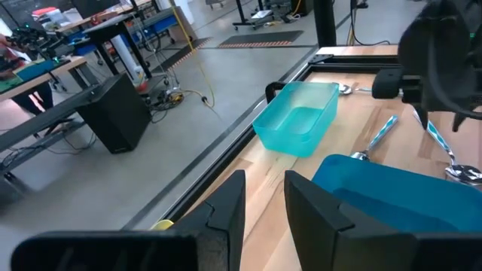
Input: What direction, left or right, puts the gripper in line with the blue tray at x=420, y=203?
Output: Right
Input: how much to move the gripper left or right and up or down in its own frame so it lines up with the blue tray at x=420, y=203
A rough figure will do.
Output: Right 23 centimetres, then down 14 centimetres
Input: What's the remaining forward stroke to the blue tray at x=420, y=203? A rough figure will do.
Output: 18 centimetres
